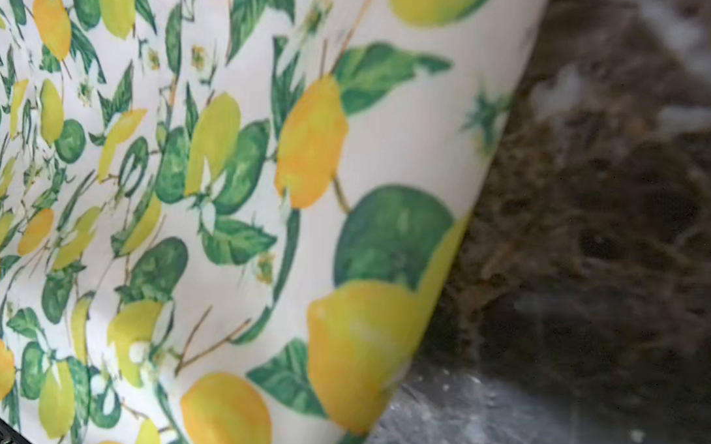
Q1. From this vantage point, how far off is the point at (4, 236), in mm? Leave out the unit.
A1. 172

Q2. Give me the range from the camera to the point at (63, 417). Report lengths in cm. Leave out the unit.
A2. 11.8

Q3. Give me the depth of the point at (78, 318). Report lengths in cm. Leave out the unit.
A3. 12.2

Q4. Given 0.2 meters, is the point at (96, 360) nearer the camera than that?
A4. Yes.

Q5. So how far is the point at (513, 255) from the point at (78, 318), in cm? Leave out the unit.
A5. 12.2

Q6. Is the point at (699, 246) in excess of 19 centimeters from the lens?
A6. No.

